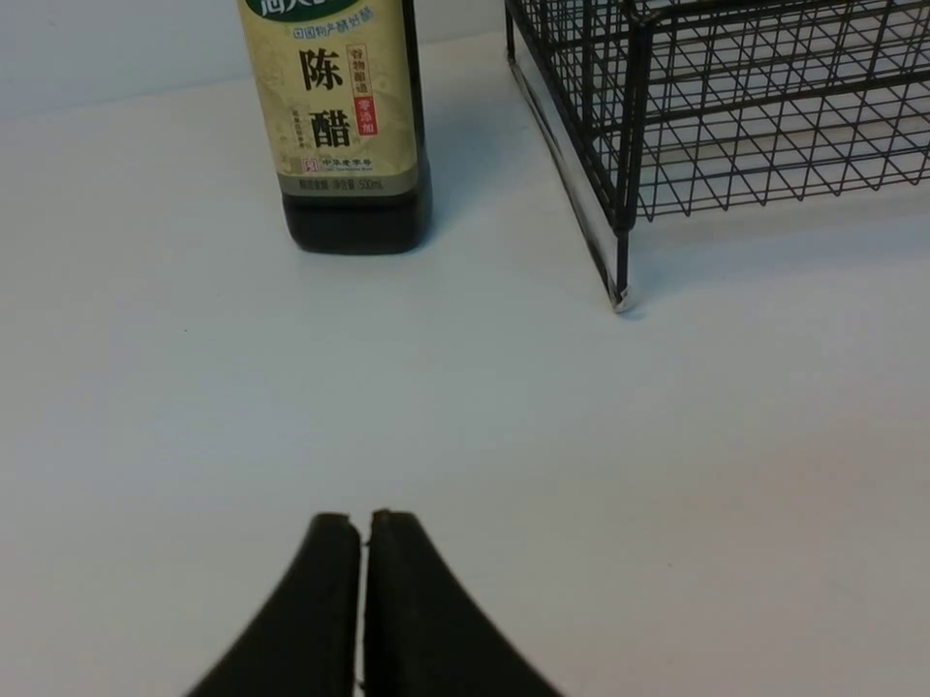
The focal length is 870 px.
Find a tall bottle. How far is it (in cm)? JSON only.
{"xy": [334, 46], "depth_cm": 30.8}
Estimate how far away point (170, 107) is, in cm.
51.2
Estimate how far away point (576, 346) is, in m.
0.321
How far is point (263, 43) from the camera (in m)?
0.313
